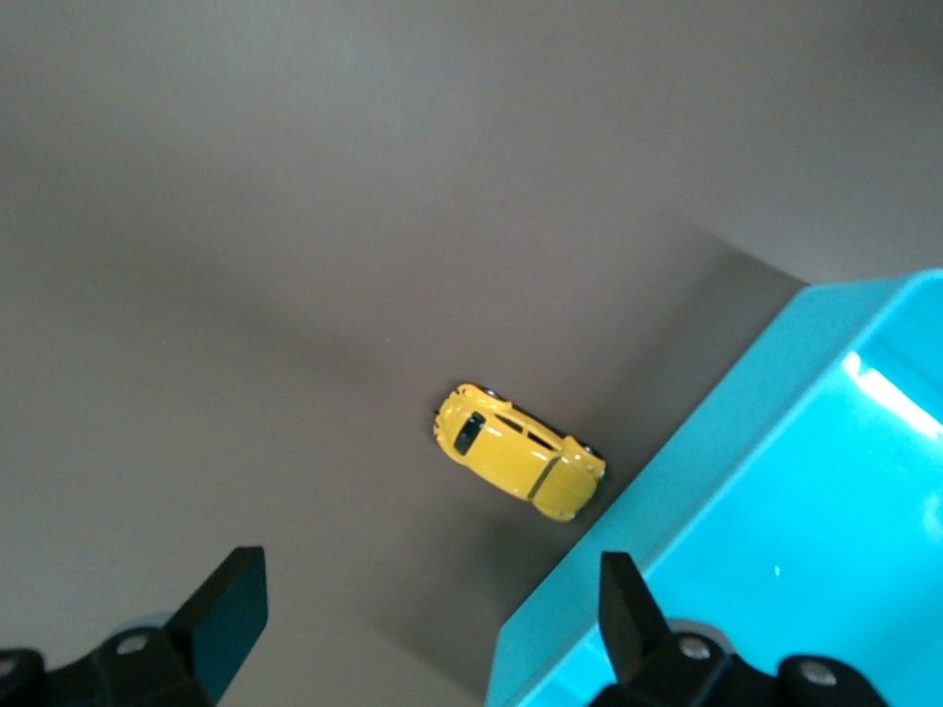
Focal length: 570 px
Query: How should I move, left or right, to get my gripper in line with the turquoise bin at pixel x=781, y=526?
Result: right
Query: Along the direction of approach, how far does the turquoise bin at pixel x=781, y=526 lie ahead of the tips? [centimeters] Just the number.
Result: 18.1
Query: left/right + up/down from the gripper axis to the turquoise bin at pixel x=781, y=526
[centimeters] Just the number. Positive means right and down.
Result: +20.4, +6.9
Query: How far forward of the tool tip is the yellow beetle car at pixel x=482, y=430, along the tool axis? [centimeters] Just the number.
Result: 15.8
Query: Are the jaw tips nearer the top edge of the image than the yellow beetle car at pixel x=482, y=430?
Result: no
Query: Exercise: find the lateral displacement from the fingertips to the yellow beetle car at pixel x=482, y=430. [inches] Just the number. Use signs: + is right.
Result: +0.7
